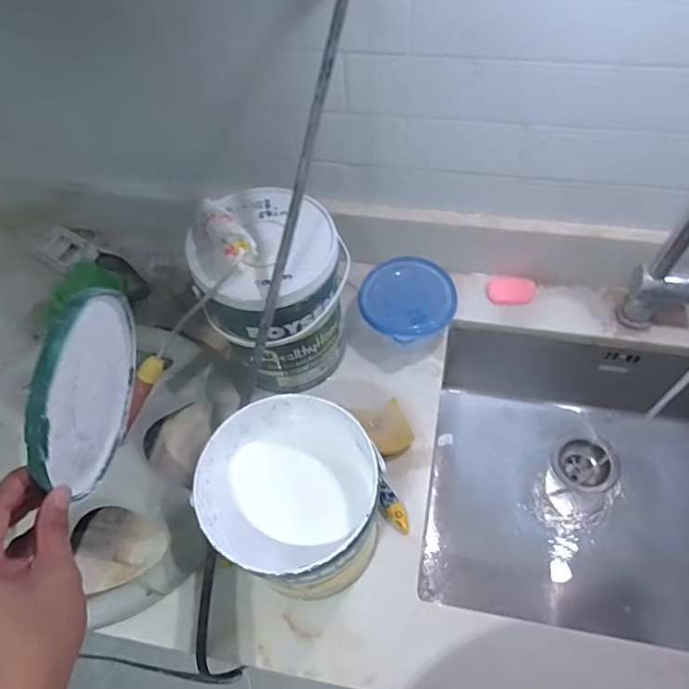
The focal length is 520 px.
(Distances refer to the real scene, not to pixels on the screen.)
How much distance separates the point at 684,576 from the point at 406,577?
462 millimetres

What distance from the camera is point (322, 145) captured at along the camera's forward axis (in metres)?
0.70

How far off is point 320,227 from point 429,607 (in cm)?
45.7

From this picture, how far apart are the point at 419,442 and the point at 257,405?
253 mm

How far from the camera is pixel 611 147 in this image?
2.157ft

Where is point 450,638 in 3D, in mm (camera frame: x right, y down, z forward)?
(120, 331, 557)

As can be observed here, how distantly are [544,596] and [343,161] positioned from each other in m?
0.70

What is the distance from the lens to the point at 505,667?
0.53 m

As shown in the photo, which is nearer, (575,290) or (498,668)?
(498,668)

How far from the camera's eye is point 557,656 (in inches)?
20.55

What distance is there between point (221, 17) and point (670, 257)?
24.19 inches

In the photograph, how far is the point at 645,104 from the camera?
23.50 inches

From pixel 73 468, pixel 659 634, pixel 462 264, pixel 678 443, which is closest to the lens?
pixel 73 468

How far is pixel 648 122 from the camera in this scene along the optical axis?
0.62m

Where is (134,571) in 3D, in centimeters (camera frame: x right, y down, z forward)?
(-25.7, 28.0, 62.0)

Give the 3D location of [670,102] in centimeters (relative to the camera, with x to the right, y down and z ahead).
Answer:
(35.9, -26.3, 58.8)

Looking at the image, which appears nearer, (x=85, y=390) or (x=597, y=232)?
(x=85, y=390)

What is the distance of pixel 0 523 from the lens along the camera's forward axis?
0.33 m

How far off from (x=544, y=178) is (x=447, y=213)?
134mm

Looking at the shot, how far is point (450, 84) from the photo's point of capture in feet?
2.07

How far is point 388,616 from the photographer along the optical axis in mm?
571

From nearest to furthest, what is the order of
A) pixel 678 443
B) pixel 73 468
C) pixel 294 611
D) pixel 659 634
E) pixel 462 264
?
pixel 73 468 → pixel 294 611 → pixel 659 634 → pixel 678 443 → pixel 462 264

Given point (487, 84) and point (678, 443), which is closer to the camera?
point (487, 84)
